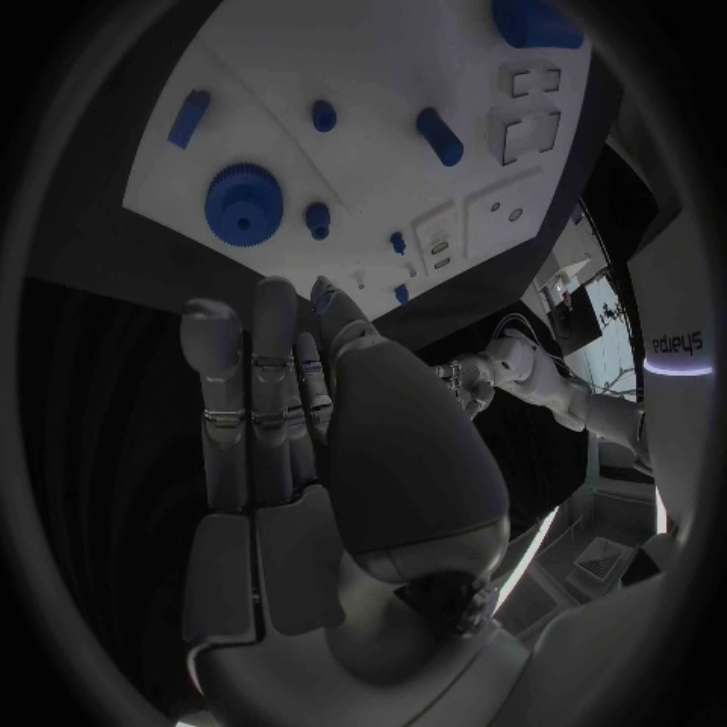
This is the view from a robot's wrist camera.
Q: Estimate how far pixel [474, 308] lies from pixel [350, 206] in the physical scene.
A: Approximately 49.5 cm.
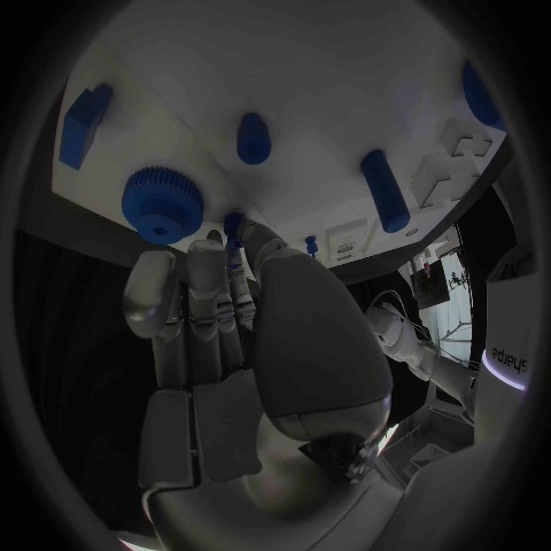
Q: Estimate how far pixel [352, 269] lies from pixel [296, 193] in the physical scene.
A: Approximately 35.3 cm.
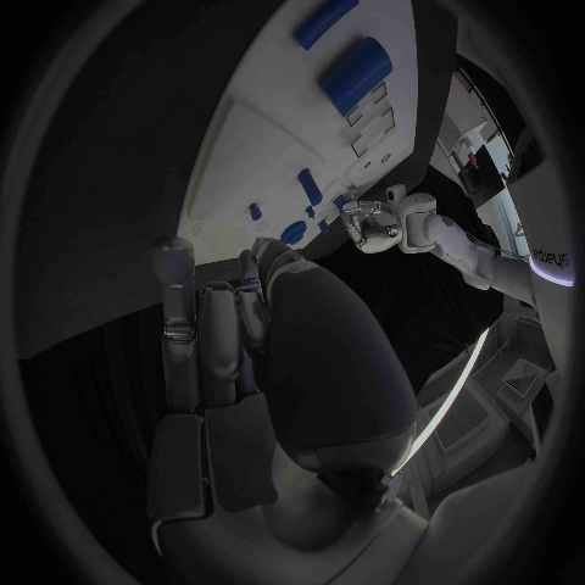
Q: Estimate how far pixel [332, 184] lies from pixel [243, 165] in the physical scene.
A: Approximately 18.1 cm.
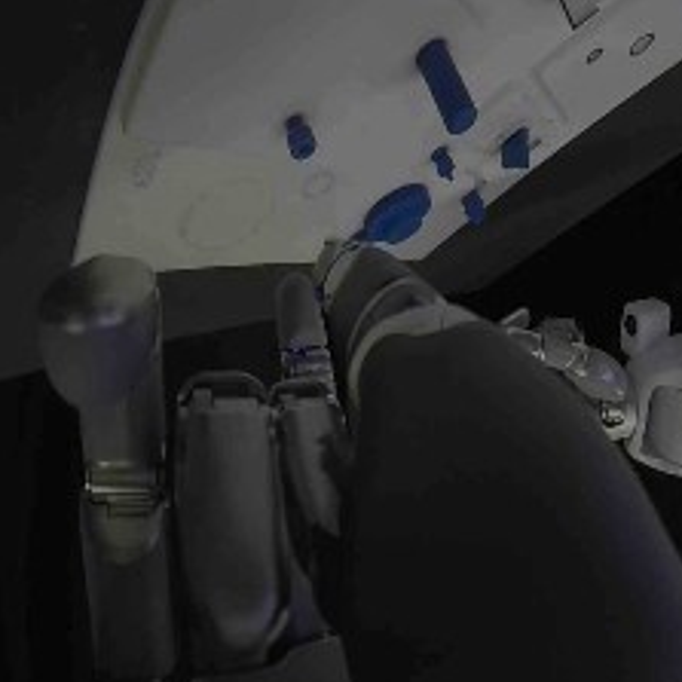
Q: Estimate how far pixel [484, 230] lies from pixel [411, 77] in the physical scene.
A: Approximately 37.5 cm.
